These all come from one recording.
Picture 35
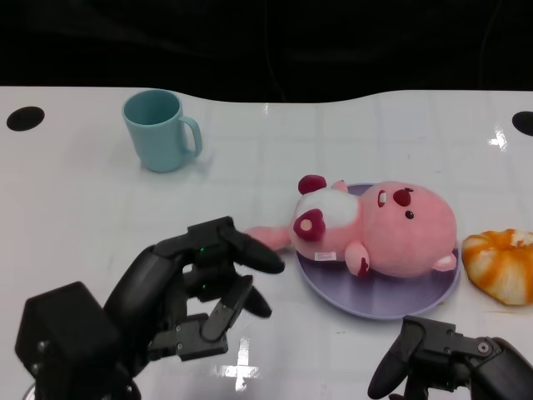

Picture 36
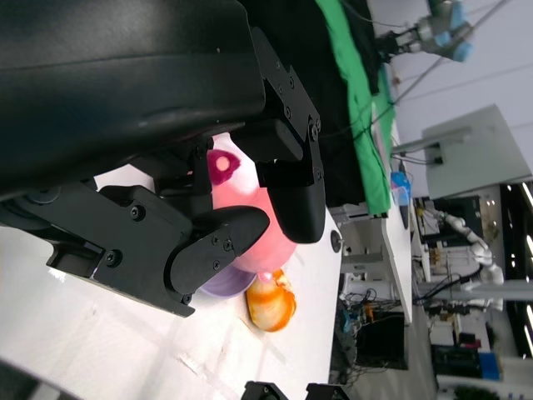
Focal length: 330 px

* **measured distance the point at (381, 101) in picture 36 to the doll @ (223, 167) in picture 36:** 111.4 centimeters.
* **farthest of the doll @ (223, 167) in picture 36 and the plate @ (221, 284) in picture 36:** The plate.
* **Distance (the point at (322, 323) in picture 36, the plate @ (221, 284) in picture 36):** 35.7 centimeters.
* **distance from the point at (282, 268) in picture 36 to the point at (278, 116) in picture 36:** 47.7 centimeters.
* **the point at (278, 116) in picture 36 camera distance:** 11.7 centimeters.
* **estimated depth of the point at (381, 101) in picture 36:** 127.9 centimeters.
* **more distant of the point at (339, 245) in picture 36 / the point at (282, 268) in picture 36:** The point at (339, 245) in picture 36.
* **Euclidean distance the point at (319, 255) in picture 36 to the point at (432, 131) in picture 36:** 113.1 centimeters.
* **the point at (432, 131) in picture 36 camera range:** 154.3 centimeters.
